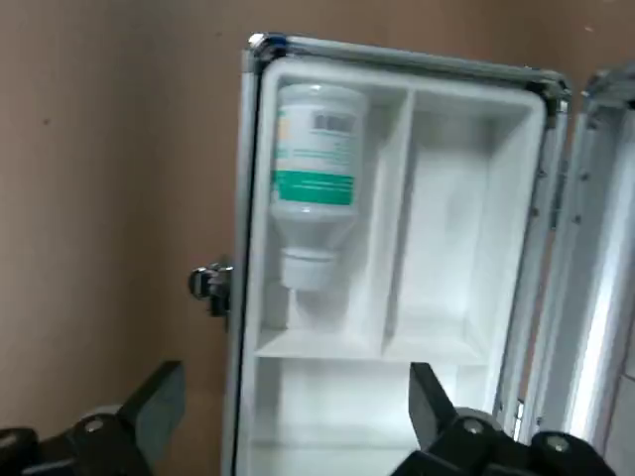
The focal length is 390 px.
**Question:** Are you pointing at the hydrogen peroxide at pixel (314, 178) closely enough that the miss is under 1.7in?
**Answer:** no

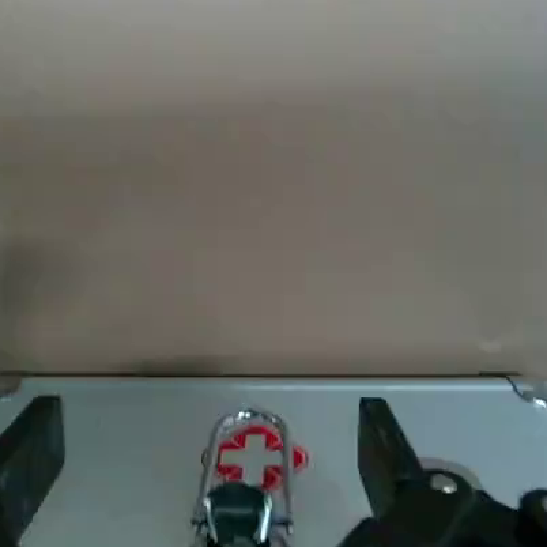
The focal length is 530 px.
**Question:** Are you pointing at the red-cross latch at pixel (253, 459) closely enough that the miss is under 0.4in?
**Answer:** no

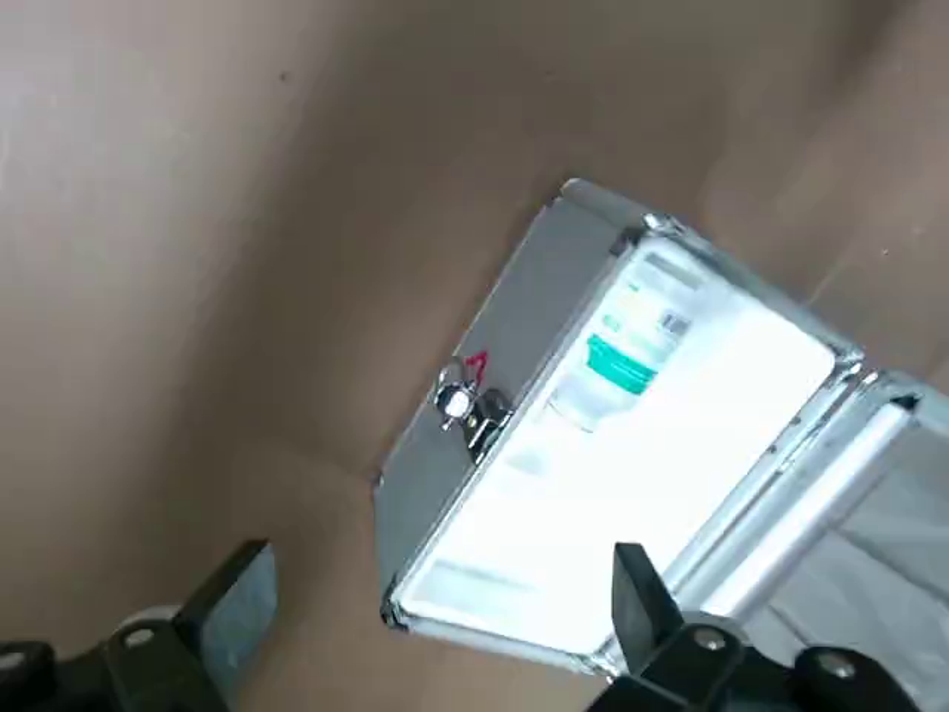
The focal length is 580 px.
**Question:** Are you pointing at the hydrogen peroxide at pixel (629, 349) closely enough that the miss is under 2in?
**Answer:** no

